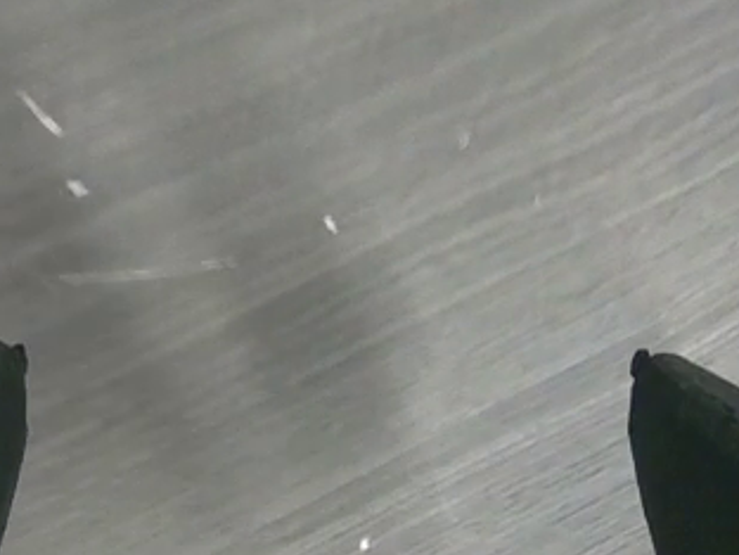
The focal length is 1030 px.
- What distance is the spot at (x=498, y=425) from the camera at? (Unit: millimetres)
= 242
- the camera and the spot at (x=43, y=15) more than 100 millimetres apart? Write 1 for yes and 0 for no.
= 1
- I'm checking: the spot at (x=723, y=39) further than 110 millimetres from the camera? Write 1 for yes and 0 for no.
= 1
